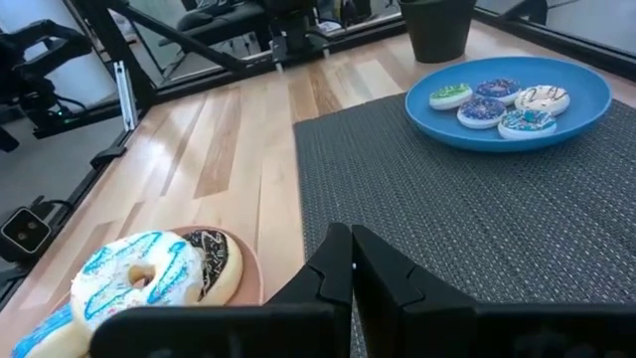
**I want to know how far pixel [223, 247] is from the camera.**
Pixel [223, 247] appears at a camera distance of 26.7 cm.

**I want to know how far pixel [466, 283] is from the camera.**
Pixel [466, 283] appears at a camera distance of 23.4 cm.

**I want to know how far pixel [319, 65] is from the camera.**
Pixel [319, 65] appears at a camera distance of 68.9 cm.

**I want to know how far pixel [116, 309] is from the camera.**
Pixel [116, 309] appears at a camera distance of 19.6 cm.

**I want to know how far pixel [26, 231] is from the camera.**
Pixel [26, 231] appears at a camera distance of 37.3 cm.

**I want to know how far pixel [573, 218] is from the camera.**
Pixel [573, 218] appears at a camera distance of 25.3 cm.

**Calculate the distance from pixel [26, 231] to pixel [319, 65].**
Pixel [26, 231] and pixel [319, 65] sit about 55.5 cm from each other.

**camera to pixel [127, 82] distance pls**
The depth of pixel [127, 82] is 68.4 cm.

